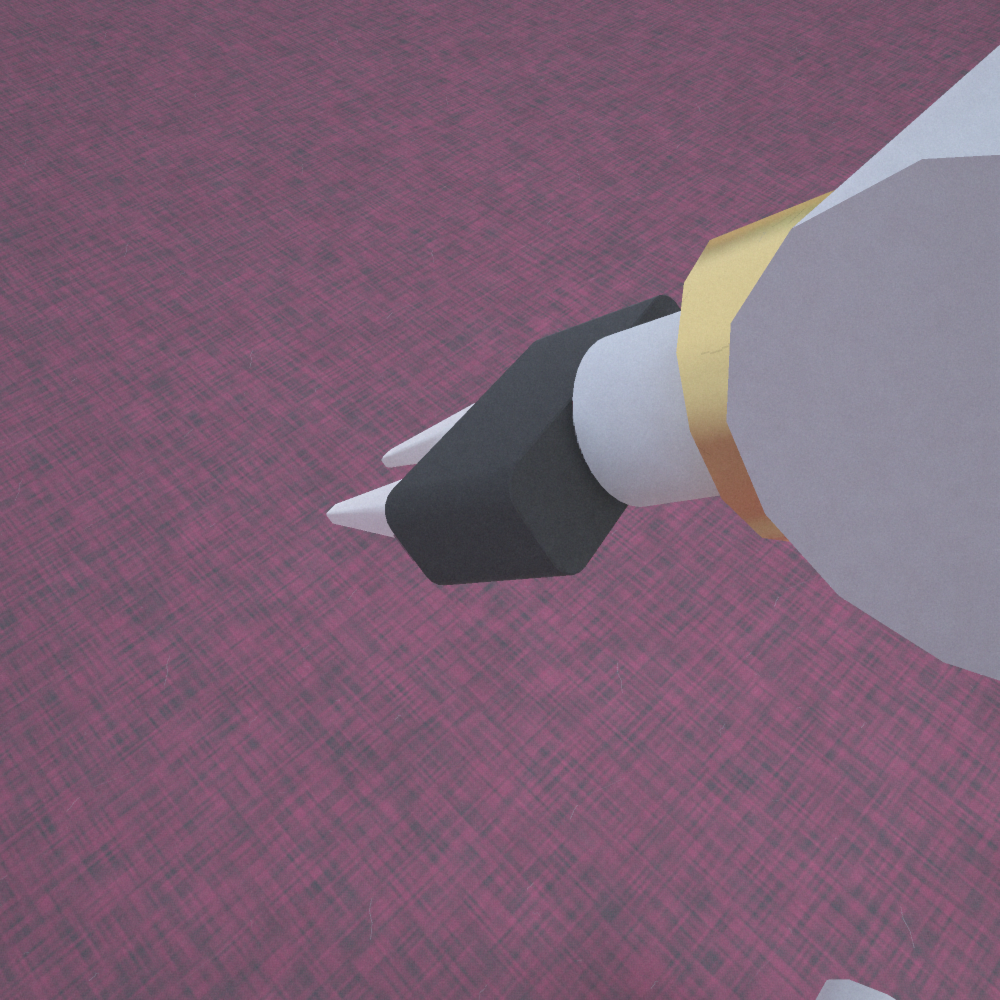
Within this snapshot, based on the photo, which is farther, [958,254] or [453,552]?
[453,552]

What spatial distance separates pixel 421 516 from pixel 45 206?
1.055m

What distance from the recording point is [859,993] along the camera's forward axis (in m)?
0.430

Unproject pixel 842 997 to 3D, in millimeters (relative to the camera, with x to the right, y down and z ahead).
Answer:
(170, 247, 433)

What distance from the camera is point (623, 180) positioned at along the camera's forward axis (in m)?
1.125

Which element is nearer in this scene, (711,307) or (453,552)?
(711,307)

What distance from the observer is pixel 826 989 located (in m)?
0.451

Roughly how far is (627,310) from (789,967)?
0.493m

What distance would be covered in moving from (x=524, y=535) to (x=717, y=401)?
0.201 feet

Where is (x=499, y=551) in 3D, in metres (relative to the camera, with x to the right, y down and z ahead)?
(0.000, 0.013, 0.227)

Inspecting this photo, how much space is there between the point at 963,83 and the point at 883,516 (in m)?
0.078

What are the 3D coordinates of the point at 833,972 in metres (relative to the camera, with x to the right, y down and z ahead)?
(0.216, 0.306, 0.565)

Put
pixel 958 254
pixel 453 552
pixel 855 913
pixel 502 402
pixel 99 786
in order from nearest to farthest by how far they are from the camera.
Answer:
pixel 958 254, pixel 453 552, pixel 502 402, pixel 855 913, pixel 99 786

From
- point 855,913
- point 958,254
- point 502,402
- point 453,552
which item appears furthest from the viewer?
point 855,913

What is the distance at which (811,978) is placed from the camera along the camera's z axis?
0.563m

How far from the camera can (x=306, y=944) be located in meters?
0.570

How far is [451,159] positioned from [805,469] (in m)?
1.090

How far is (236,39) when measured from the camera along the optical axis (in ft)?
4.421

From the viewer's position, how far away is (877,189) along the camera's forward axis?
12.0cm

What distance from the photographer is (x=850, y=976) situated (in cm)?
56.4

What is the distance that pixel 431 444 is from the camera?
1.055 ft

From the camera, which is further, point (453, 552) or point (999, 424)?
point (453, 552)

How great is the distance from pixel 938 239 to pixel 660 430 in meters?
0.092
